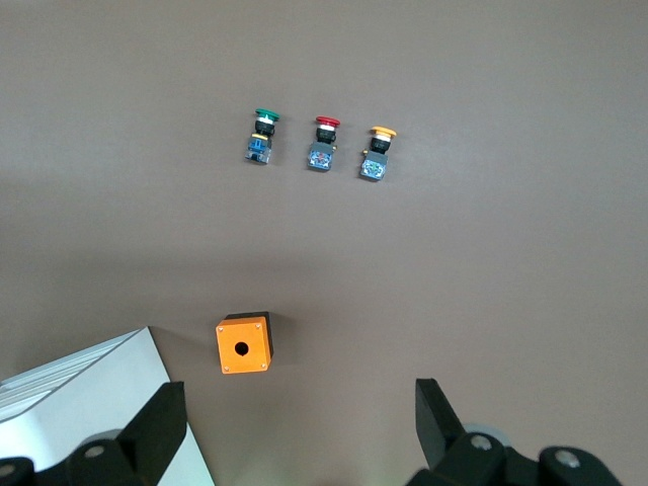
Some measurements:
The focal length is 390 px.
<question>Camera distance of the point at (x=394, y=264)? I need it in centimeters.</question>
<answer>64.6cm</answer>
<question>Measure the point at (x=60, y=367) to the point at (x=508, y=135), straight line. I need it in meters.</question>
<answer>0.779m</answer>
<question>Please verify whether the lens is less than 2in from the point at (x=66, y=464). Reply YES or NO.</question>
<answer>NO</answer>
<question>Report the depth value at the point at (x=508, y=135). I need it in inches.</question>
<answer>24.2in</answer>
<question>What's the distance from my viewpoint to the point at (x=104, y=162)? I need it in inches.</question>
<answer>25.2in</answer>
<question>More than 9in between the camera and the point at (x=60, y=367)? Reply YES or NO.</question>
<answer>YES</answer>
